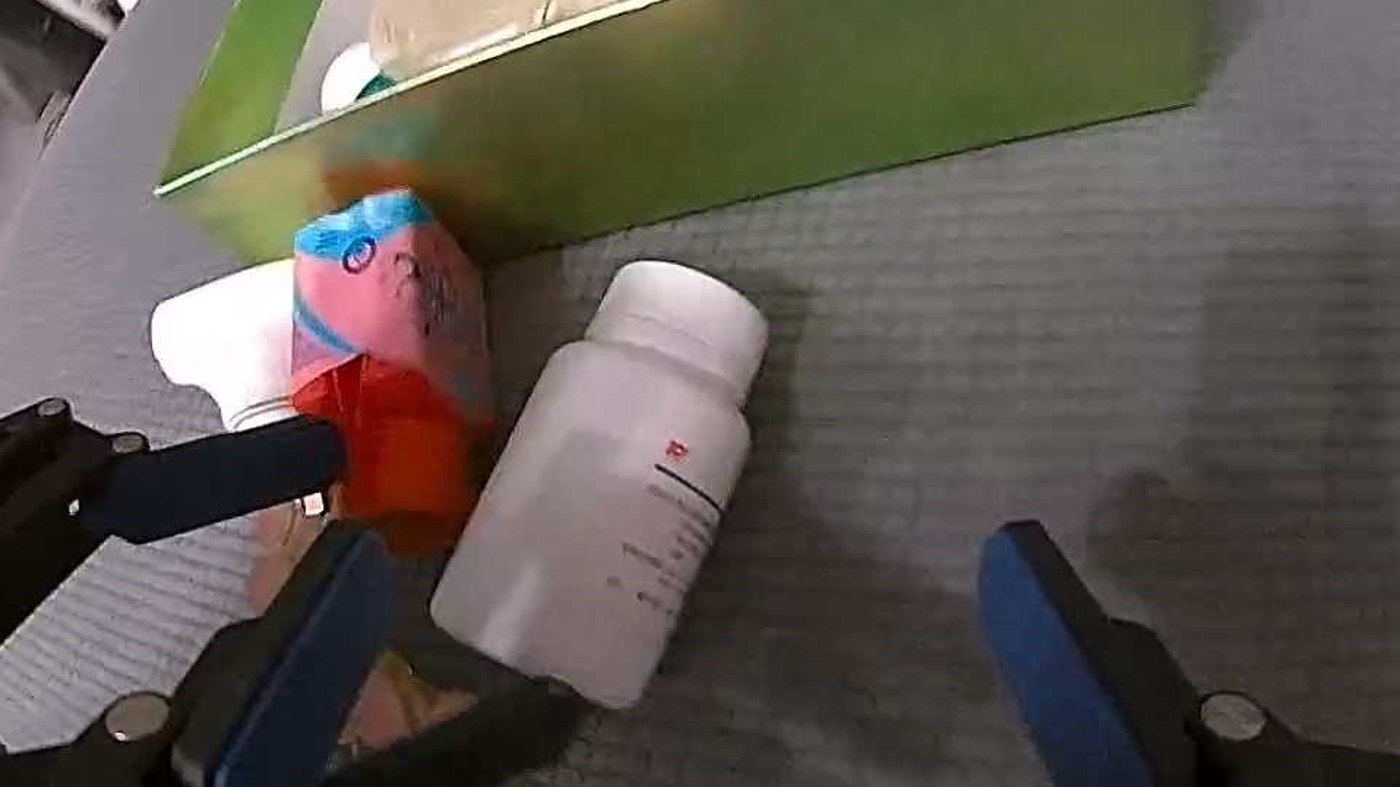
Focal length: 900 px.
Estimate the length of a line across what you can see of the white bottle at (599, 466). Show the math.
Physical span ≈ 4.2 cm
Edge pixels: (517, 426), (719, 525)
Apparent span = sqrt((719 - 517)^2 + (525 - 426)^2) = 225 px
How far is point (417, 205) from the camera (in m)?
0.212
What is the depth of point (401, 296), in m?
0.197
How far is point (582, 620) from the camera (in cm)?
14.5
